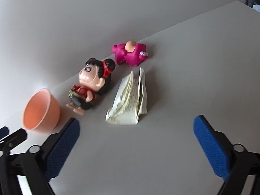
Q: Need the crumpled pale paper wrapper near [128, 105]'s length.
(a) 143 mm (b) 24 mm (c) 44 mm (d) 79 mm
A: (d) 79 mm
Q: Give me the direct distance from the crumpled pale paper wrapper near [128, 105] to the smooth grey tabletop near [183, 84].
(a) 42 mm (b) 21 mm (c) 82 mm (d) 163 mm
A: (c) 82 mm
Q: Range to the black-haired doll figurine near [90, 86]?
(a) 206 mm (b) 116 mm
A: (a) 206 mm
